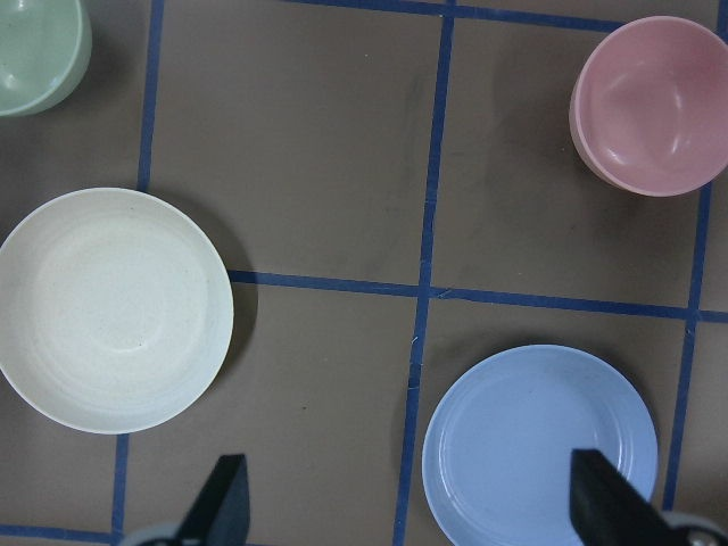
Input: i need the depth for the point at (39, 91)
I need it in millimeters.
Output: 438 millimeters.
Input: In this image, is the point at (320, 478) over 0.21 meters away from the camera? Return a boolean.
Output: True
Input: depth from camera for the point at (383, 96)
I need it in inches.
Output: The depth is 17.8 inches.
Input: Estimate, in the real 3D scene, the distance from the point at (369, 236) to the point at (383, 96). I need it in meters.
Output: Around 0.120 meters, point to point.
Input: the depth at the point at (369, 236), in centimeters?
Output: The point at (369, 236) sits about 45.8 centimeters away.
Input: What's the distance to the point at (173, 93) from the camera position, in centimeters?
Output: I'd estimate 44.8 centimeters.
